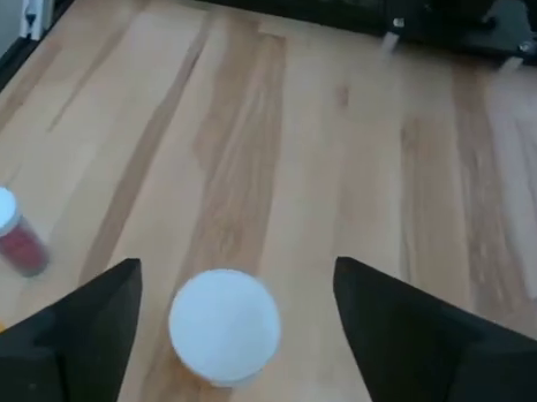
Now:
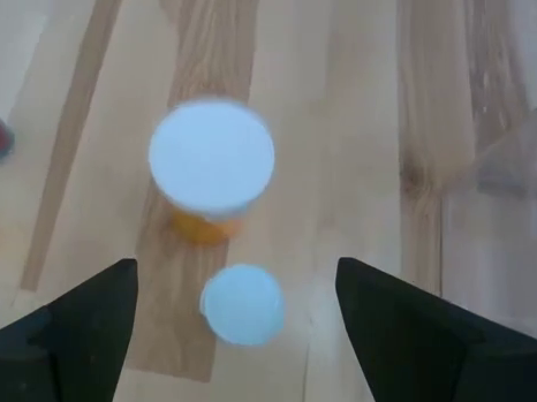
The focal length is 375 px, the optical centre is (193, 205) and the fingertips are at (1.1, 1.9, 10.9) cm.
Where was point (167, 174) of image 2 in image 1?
[184, 337]
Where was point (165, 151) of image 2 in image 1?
[184, 315]
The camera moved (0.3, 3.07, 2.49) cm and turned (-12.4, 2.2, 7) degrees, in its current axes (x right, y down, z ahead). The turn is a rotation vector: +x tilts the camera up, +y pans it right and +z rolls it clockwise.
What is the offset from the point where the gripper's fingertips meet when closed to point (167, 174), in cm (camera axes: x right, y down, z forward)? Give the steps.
Match in image 1: (184, 337)
Lens distortion: small
Corrected for the turn = (184, 337) rotated by (12.4, -2.2, -7) degrees = (181, 252)
Disparity in y = 252 − 174 = 78 px
Pixels from centre = 252 − 205 = 47 px
Depth = (focal length × move down − pixels from centre × move ahead) / disparity = (375 × 3.07 − 47 × 2.49) / 78 = (1151.25 − 117.03) / 78 = 1034.22 / 78 = 13.3 cm
Right of the camera = (x − centre x) × depth / focal length = (167 − 193) × 13.3 / 375 = -0.9 cm
Down from the camera = (y − centre y) × depth / focal length = (174 − 205) × 13.3 / 375 = -1.1 cm
Offset = (right, down, depth) − fingertips = (-0.9, -1.1, 13.3) − (1.1, 1.9, 10.9) = (-2.0, -3.0, 2.4) cm
Between the fingers? no
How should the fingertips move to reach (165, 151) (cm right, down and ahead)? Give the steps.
Match in image 1: (184, 315)
Lens distortion: small
Corrected for the turn = (184, 315) rotated by (12.4, -2.2, -7) degrees = (178, 232)
Disparity in y = 232 − 151 = 81 px
Pixels from centre = 232 − 205 = 27 px
Depth = (focal length × move down − pixels from centre × move ahead) / disparity = (375 × 3.07 − 27 × 2.49) / 81 = (1151.25 − 67.23) / 81 = 1084.02 / 81 = 13.4 cm
Right of the camera = (x − centre x) × depth / focal length = (165 − 193) × 13.4 / 375 = -1.0 cm
Down from the camera = (y − centre y) × depth / focal length = (151 − 205) × 13.4 / 375 = -1.9 cm
Offset = (right, down, depth) − fingertips = (-1.0, -1.9, 13.4) − (1.1, 1.9, 10.9) = (-2.1, -3.8, 2.5) cm
Between the fingers? no
